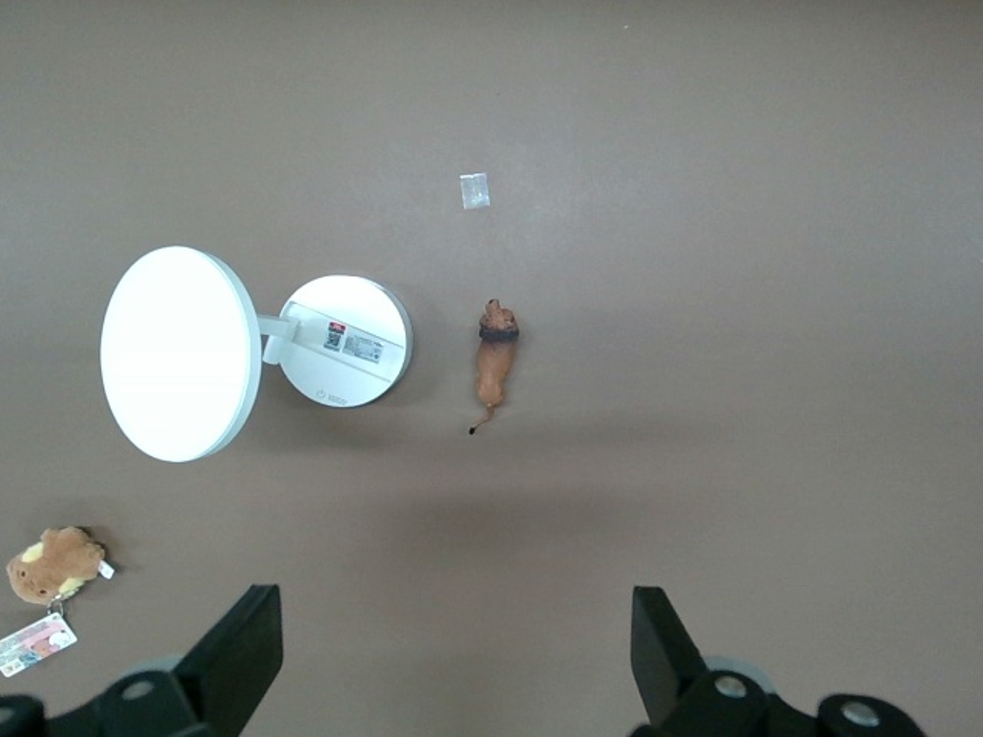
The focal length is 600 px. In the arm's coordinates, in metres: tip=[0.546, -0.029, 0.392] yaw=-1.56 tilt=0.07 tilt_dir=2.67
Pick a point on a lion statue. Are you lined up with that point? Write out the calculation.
Lion statue: at (493, 361)
Going straight down, the gripper lands at: (498, 385)
Offset right in the picture ≈ -0.003 m
Offset up in the picture ≈ 0.023 m
Picture right, in the arm's axes = (cos(yaw), sin(yaw)) = (cos(-1.56), sin(-1.56)) = (0.011, -1.000)
Picture up, in the arm's axes = (-sin(yaw), cos(yaw)) = (1.000, 0.011)
Move = offset right × picture right + offset up × picture up = -0.003 × (0.011, -1.000) + 0.023 × (1.000, 0.011) = (0.023, 0.003) m
New position = tip + move = (0.546, -0.029) + (0.023, 0.003) = (0.569, -0.026) m
Length of the move = √(0.023² + 0.003²) = 0.023 m
Lined up (within 0.02 m)? 0.023 ≥ 0.02, so no
